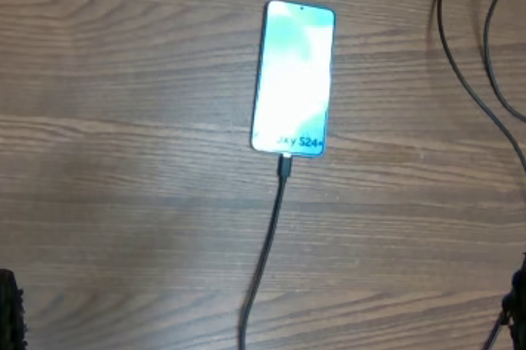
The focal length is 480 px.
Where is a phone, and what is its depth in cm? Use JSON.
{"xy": [293, 89], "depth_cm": 49.1}
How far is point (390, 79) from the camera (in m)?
0.521
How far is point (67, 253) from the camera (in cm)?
44.2
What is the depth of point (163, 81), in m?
0.475
